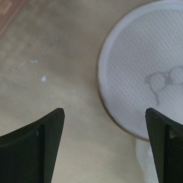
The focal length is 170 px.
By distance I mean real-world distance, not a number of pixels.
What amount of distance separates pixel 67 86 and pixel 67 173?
135mm

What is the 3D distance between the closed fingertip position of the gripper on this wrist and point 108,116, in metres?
0.069

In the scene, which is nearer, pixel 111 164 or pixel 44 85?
pixel 44 85

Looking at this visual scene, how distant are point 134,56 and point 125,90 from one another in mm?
42

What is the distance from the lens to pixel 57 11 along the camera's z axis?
6.87 inches

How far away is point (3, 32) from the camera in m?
0.178

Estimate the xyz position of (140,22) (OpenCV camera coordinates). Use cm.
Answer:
(5.4, -7.7, 17.9)

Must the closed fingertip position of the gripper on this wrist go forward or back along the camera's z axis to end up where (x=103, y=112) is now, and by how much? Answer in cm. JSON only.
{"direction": "forward", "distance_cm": 6.5}

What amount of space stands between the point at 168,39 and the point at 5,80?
195 millimetres

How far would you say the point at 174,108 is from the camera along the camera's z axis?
0.691ft

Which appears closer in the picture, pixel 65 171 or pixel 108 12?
pixel 108 12

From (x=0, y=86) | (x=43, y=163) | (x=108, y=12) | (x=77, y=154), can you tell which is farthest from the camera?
(x=77, y=154)

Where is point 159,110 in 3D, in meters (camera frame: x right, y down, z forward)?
(0.089, 0.025, 0.209)

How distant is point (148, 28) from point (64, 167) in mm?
218

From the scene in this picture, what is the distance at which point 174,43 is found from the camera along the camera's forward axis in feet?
0.614

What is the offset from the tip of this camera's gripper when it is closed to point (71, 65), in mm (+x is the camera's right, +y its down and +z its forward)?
(-34, -48, 44)

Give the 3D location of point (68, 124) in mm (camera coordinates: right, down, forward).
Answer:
(-30, 43, 218)

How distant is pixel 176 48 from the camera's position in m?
0.189

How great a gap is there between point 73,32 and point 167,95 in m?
0.140

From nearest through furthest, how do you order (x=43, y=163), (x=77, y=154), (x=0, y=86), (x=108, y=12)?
1. (x=43, y=163)
2. (x=108, y=12)
3. (x=0, y=86)
4. (x=77, y=154)

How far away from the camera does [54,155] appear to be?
0.399ft

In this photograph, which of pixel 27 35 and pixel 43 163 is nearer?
pixel 43 163

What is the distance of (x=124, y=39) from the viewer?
185 millimetres

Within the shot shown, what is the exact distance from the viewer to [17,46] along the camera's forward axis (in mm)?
185

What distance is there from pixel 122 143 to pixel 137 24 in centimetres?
15.6

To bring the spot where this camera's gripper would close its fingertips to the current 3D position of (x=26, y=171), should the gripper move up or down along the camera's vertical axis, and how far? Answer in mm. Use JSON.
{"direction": "down", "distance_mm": 21}

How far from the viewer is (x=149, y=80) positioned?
200 millimetres
